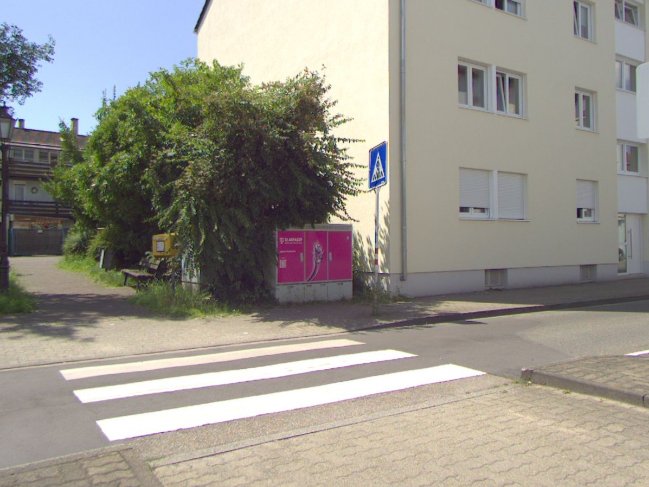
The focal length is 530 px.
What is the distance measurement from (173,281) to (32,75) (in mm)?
5850

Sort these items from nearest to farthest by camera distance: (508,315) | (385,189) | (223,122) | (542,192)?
1. (223,122)
2. (508,315)
3. (385,189)
4. (542,192)

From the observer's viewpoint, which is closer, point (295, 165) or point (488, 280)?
point (295, 165)

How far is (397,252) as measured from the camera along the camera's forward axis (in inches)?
503

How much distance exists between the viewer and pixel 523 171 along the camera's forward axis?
15688 mm

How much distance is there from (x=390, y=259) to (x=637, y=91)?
736 centimetres

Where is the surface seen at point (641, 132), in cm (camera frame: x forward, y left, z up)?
(579, -325, 111)

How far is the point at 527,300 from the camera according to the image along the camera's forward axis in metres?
11.9

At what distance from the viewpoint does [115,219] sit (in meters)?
15.7

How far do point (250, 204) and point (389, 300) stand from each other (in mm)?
3631

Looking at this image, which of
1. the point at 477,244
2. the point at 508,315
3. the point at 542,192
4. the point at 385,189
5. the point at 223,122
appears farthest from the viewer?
the point at 542,192

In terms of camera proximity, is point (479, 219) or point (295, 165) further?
point (479, 219)

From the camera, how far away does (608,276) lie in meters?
18.2

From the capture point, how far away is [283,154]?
10.3 m

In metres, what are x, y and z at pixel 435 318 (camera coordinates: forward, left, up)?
(9.99, -1.99, -1.29)

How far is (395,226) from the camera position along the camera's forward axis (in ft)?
41.6

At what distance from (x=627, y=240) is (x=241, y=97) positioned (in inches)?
627

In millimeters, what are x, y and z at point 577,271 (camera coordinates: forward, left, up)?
(17869, -7970, -850)

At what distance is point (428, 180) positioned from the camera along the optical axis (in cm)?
1339

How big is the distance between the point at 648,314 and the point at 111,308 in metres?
10.0

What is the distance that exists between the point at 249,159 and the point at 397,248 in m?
4.51

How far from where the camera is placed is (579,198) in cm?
1763

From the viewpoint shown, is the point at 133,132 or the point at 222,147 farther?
the point at 133,132
